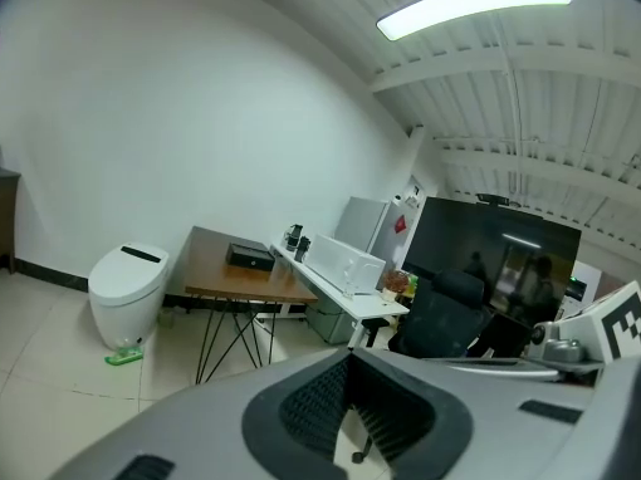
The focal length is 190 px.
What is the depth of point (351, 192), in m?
2.04
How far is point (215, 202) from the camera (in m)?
1.26
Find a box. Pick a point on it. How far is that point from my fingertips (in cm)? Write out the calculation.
Where the fingertips would meet: pixel (360, 342), depth ≈ 11.0 cm
Box: pixel (249, 256), depth ≈ 92.0 cm
Forward = object depth - fingertip depth = 92.0 - 11.0 = 81.0 cm
Right of the fingertips ≈ -51.6 cm
Down from the fingertips ≈ -4.2 cm
Straight-line distance = √(forward² + right² + down²) = √(81.0² + (-51.6)² + (-4.2)²) = 96.1 cm
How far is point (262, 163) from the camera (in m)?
1.38
